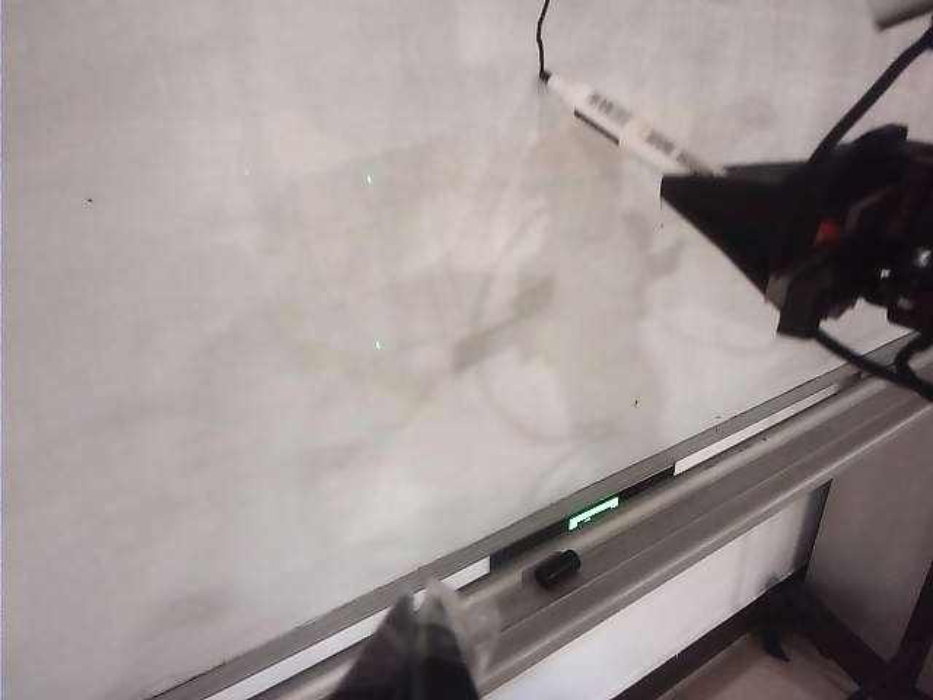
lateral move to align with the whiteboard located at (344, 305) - Left: 0.06 m
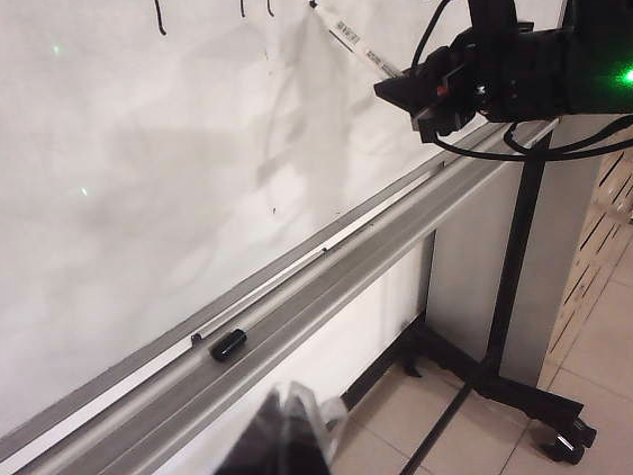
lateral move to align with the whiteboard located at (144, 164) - Left: 0.12 m
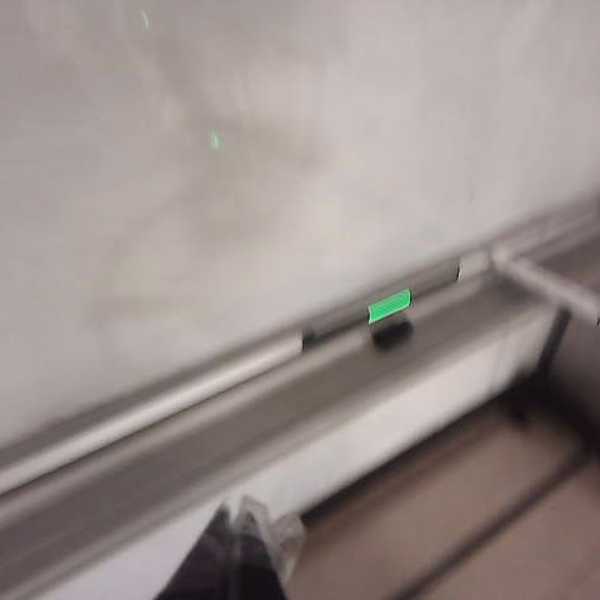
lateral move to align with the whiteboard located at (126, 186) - Left: 0.07 m
